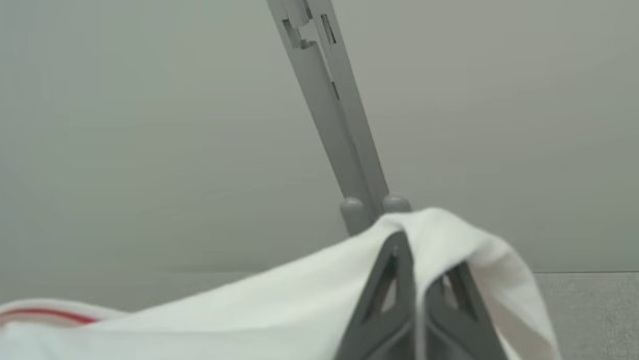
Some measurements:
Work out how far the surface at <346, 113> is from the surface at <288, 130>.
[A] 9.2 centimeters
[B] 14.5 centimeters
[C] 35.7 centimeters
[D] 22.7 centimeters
[A]

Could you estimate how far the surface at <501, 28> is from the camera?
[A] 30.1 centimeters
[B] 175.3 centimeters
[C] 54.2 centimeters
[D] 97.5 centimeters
[C]

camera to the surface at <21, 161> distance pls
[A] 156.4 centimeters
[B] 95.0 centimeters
[B]

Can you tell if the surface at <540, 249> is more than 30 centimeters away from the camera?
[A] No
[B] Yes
[B]

